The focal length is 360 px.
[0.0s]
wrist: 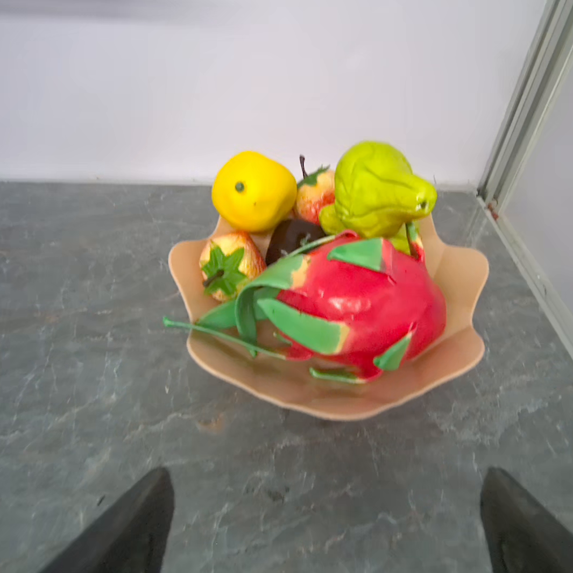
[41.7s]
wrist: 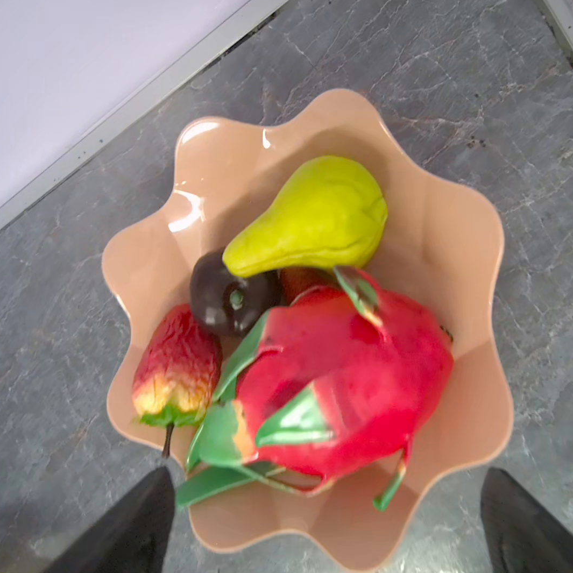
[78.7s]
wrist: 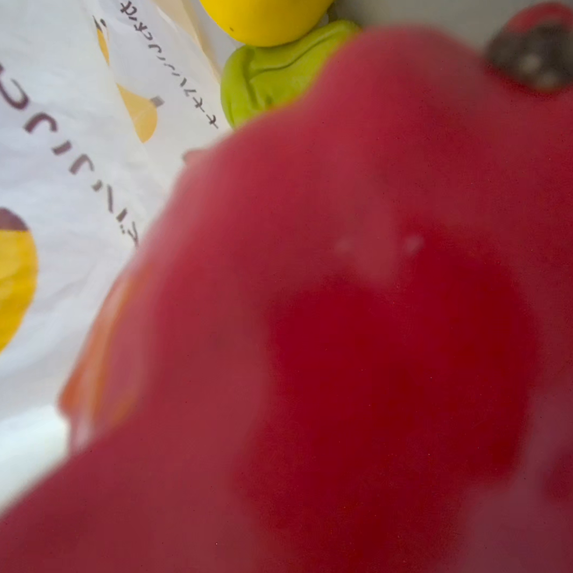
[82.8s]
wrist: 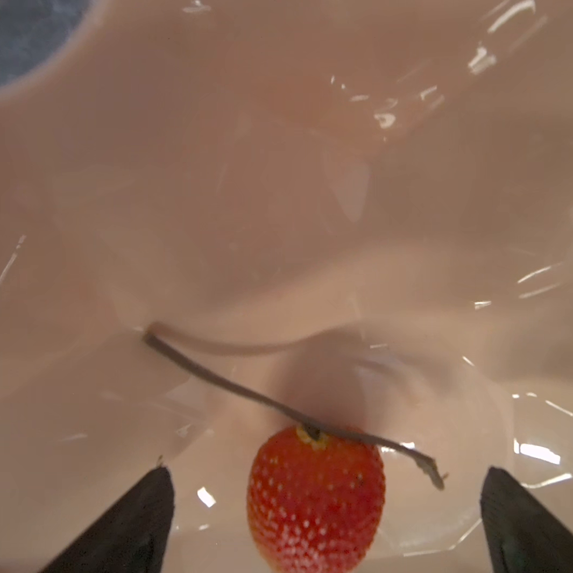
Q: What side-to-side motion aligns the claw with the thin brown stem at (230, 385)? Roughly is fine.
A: My estimate is 1 inch left.
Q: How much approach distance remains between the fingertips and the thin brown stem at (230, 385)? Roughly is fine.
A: 1 inch or so.
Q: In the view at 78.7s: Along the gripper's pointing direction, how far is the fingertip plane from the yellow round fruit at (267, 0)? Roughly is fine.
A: 5 inches along the approach axis.
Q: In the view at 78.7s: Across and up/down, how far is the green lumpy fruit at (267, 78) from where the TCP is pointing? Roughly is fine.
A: Just 1 inch left and 4 inches up.
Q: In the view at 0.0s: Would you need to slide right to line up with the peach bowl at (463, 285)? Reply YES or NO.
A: YES
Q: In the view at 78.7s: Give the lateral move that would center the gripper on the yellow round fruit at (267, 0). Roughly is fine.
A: 1 inch left or so.
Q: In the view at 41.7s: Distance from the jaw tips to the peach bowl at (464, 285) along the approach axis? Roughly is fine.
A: 4 inches.
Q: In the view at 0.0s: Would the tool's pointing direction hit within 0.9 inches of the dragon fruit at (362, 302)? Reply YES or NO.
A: NO
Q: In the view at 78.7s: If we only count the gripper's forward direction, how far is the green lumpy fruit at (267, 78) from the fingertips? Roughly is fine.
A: 6 inches forward.
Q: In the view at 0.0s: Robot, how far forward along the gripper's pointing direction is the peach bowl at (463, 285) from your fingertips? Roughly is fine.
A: Looks like 8 inches.
